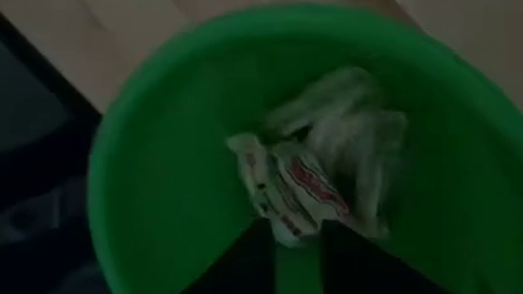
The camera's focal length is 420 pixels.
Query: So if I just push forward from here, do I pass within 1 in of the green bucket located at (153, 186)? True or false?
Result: False
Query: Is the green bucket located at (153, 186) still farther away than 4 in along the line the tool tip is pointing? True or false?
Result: False
